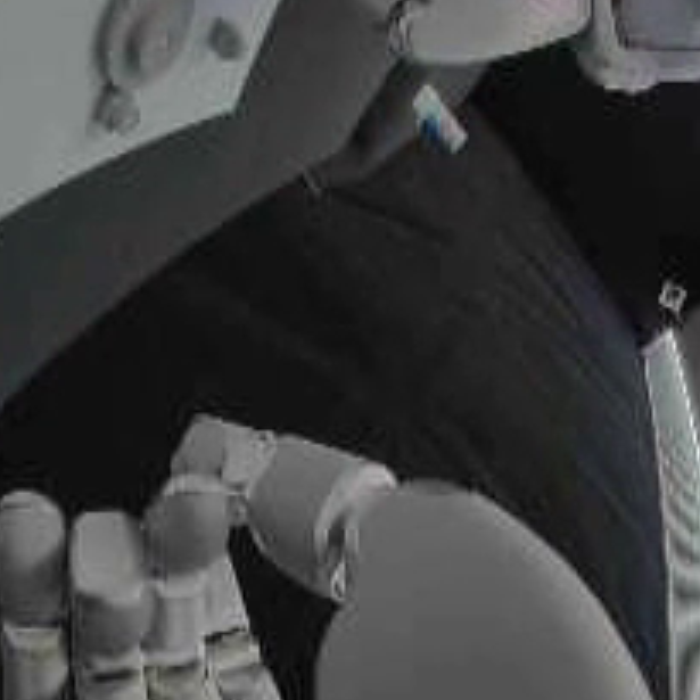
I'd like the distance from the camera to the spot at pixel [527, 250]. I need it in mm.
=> 2079 mm or so.
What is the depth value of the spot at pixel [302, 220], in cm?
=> 119.6 cm, roughly.
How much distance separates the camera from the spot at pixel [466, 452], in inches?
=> Estimated at 43.4 in.
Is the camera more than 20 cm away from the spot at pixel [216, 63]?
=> Yes
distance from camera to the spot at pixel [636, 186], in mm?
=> The spot at pixel [636, 186] sits about 2551 mm away.
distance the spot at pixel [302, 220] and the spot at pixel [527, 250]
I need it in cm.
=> Roughly 128.8 cm.
